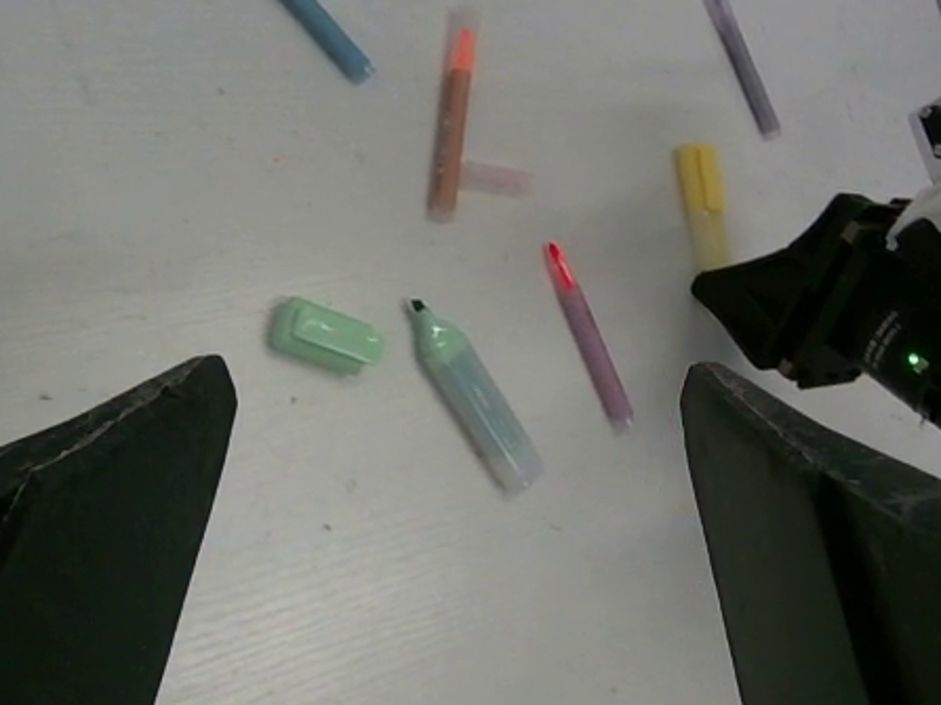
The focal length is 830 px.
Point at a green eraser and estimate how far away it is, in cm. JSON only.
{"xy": [310, 331], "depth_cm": 34.5}
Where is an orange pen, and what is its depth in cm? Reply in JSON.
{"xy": [445, 177], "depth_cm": 40.6}
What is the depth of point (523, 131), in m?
0.45
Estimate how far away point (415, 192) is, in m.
0.40
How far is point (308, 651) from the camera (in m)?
0.34
